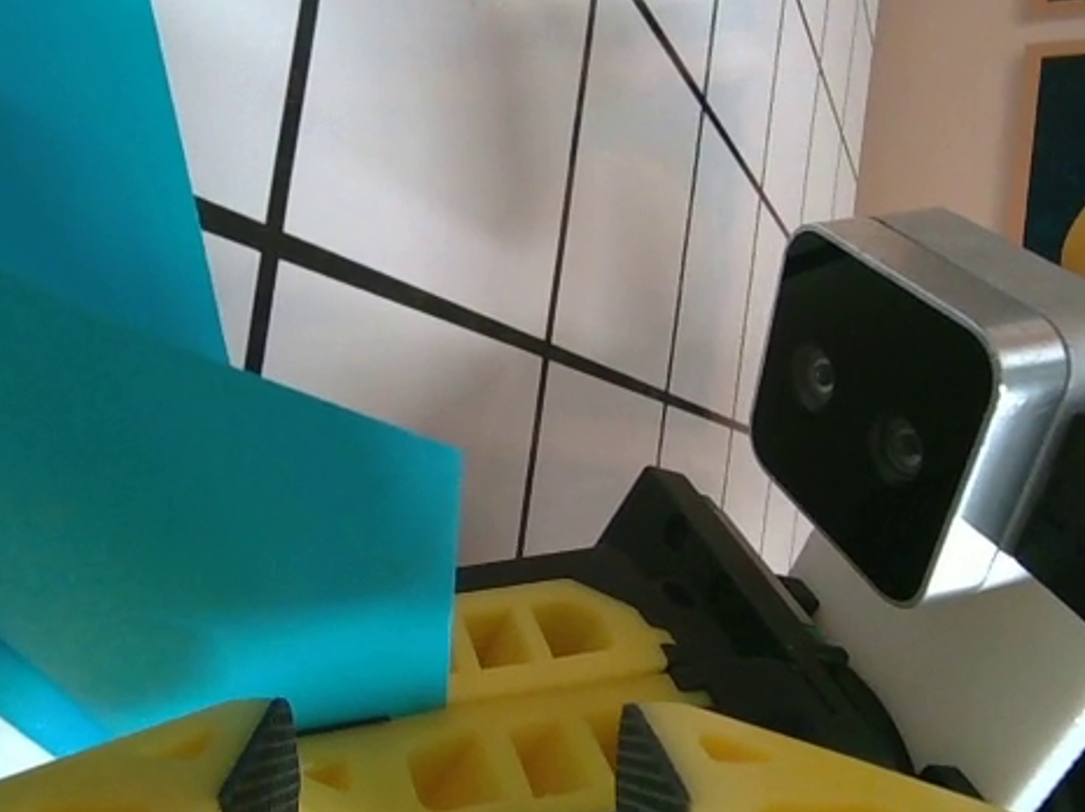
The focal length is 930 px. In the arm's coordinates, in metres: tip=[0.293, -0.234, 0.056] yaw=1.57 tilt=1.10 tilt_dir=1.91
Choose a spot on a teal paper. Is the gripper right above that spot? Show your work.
Teal paper: at (155, 530)
Spot straight below the gripper: (128, 648)
Error right in the picture ≈ -0.011 m, after correcting for the viewing angle (in raw pixels, the point is right of the landing spot)
Error up in the picture ≈ 0.021 m
Picture right, in the arm's axes = (cos(yaw), sin(yaw)) = (cos(1.57), sin(1.57)) = (0.001, 1.000)
Picture up, in the arm's axes = (-sin(yaw), cos(yaw)) = (-1.000, 0.001)
Move = error right × picture right + error up × picture up = -0.011 × (0.001, 1.000) + 0.021 × (-1.000, 0.001) = (-0.021, -0.011) m
New position = tip + move = (0.293, -0.234) + (-0.021, -0.011) = (0.272, -0.245) m
Distance to move = √((-0.021)² + (-0.011)²) = 0.024 m
Lined up (within 0.02 m)? 0.024 ≥ 0.02, so no
